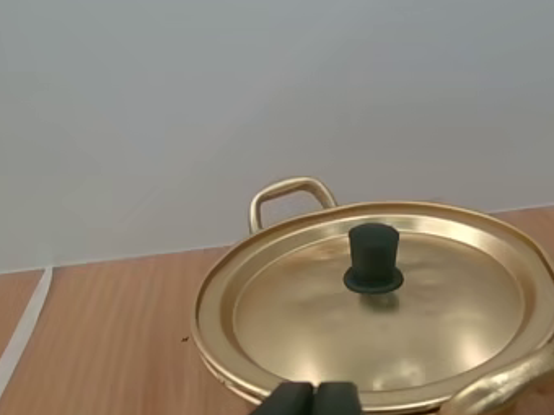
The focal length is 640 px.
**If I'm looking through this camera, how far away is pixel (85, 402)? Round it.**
I'd estimate 36 centimeters.

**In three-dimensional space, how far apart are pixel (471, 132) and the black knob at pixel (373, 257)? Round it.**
About 24 centimeters, straight-line.

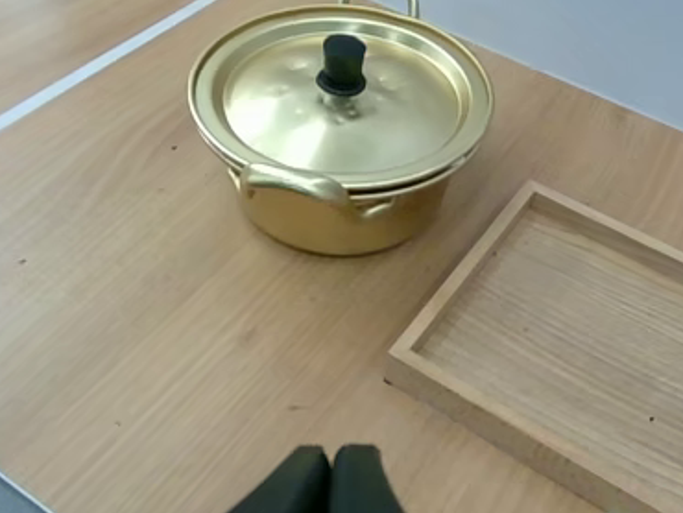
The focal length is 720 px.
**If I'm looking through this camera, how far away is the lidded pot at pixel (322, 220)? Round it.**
I'd estimate 39 centimeters.

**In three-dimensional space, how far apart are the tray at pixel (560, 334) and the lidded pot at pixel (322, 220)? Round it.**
About 14 centimeters, straight-line.

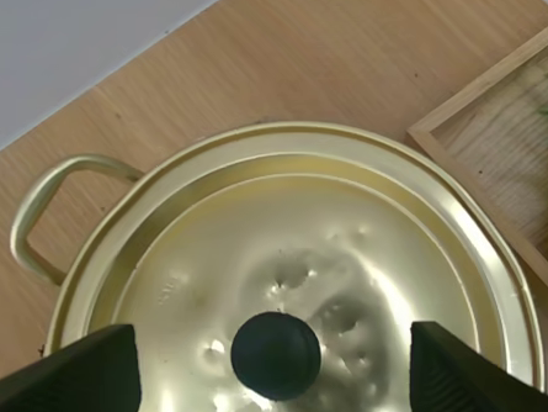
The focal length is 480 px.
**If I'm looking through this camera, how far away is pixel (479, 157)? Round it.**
I'd estimate 24 centimeters.

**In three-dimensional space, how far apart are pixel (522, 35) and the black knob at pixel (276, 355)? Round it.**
About 23 centimeters, straight-line.

